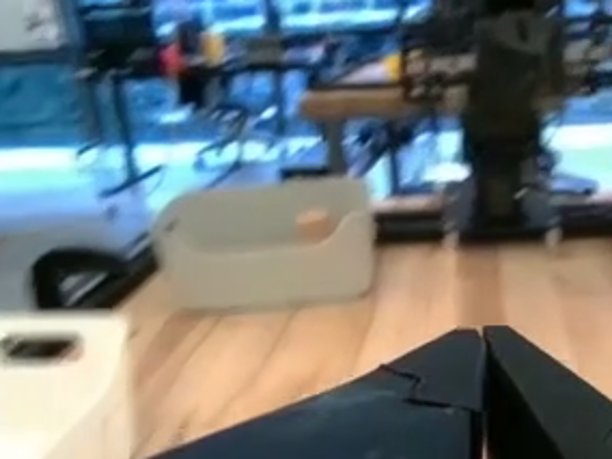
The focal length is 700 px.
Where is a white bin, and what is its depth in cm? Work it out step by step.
Pixel: (240, 263)
Edge pixels: (159, 259), (373, 234)
Apparent size = √((373 - 159)² + (259 - 234)²) = 215 px
True size ≈ 20.2 cm
Distance = focal length × true size / apparent size = 700 × 20.2 / 215 = 65.8 cm
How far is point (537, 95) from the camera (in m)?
0.531
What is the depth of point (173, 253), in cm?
64.8
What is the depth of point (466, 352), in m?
0.095
